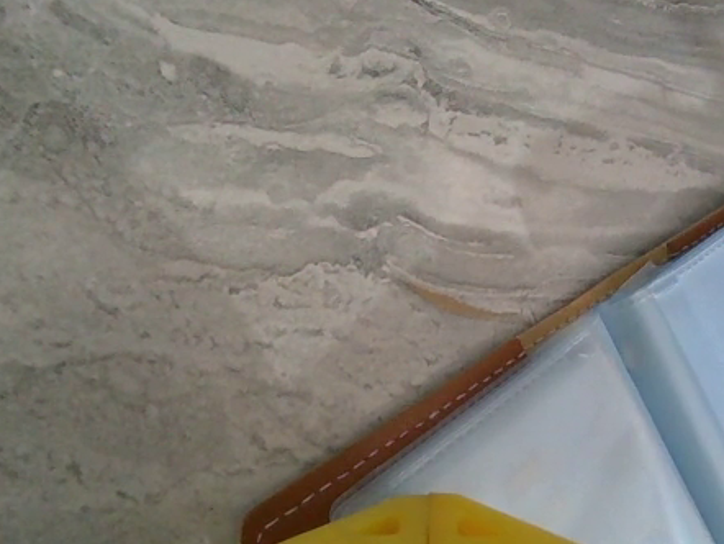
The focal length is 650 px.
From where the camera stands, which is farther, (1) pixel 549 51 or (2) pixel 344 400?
(1) pixel 549 51

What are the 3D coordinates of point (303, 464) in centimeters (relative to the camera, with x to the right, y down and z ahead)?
(-0.9, 2.9, 9.8)

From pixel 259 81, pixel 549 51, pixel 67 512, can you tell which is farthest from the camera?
pixel 549 51

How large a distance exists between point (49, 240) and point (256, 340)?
31 millimetres

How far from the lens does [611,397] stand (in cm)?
11.1

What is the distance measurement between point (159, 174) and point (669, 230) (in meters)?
0.106

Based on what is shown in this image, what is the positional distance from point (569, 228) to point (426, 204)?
0.107ft

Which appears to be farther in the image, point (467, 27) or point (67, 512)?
point (467, 27)

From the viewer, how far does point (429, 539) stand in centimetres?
7.3

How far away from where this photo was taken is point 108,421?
8.9 cm

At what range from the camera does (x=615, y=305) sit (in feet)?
0.386

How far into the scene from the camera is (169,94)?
0.100 m

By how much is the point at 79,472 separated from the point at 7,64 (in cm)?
5.6

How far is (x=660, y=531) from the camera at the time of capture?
109 millimetres

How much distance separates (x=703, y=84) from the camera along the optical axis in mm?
151

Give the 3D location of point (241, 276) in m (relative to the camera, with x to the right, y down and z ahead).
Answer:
(-0.018, 0.001, 0.100)

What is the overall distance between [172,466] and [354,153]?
57mm

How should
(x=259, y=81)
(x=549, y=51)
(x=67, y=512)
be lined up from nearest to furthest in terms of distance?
1. (x=67, y=512)
2. (x=259, y=81)
3. (x=549, y=51)

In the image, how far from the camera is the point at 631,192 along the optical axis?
13.5 centimetres

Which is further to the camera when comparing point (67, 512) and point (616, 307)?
point (616, 307)

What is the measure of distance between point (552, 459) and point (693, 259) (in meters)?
0.051

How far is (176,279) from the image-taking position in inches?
3.78

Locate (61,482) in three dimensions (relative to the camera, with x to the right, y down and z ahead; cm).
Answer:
(-3.9, 2.7, 8.6)
